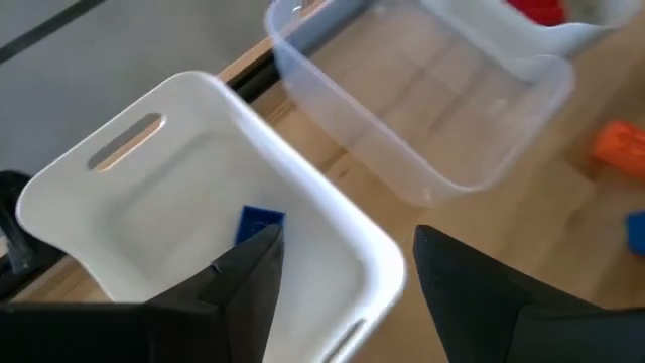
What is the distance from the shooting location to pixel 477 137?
299 mm

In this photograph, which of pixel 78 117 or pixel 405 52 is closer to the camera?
pixel 405 52

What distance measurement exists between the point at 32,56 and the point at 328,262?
1.470 meters

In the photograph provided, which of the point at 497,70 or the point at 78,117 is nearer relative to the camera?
the point at 497,70

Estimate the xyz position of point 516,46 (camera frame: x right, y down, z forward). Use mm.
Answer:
(178, -127, 299)

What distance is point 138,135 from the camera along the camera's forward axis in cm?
23.1

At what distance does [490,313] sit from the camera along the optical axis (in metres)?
0.069

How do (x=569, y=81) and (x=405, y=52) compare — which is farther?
(x=405, y=52)

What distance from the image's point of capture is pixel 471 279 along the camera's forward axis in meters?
0.075

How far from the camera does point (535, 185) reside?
0.288 metres

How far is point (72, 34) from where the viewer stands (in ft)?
3.904

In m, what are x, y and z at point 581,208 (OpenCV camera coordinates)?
(0.225, 0.021, 0.283)

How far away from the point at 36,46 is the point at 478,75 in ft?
4.945

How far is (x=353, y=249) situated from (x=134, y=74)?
4.006 ft

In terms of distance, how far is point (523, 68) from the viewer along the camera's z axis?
30.9 centimetres

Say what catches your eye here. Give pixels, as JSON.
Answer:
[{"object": "blue brick", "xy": [260, 219]}]

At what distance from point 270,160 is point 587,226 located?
0.905 feet

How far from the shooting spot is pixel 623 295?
0.859 feet
